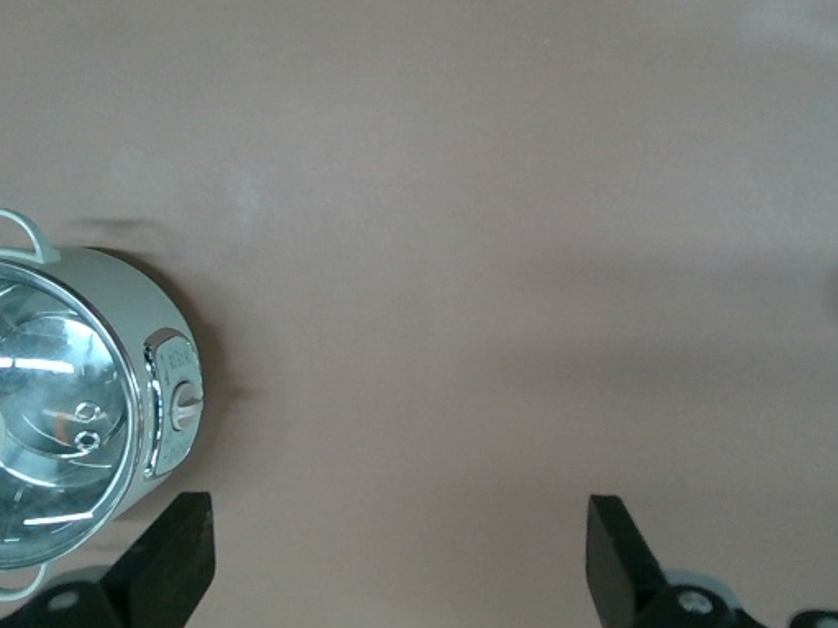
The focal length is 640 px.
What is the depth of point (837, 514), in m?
0.610
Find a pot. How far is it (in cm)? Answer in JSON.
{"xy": [58, 395], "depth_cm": 55.0}
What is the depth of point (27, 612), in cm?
10.4
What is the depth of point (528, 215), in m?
0.589
